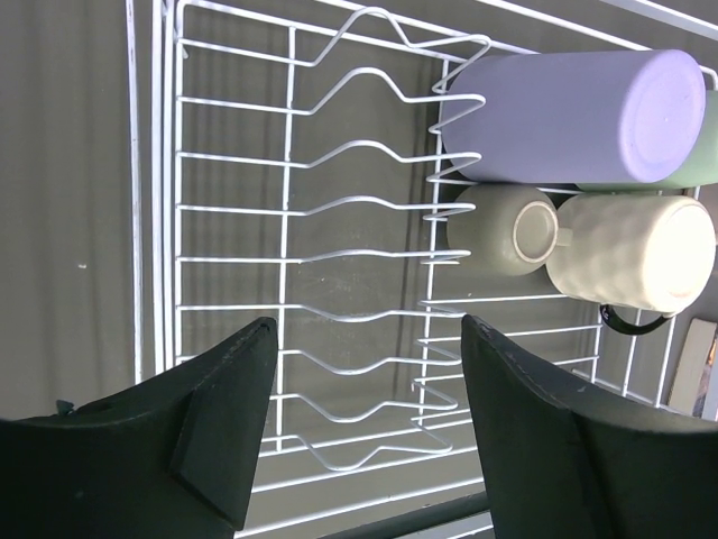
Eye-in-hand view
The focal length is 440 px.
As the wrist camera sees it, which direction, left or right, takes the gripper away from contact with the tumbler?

left

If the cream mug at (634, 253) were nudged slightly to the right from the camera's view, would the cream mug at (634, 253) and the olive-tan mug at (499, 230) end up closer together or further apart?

further apart

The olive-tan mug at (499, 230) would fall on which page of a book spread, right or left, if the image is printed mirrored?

left

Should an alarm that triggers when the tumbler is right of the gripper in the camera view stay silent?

no

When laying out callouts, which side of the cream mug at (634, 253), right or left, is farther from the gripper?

right

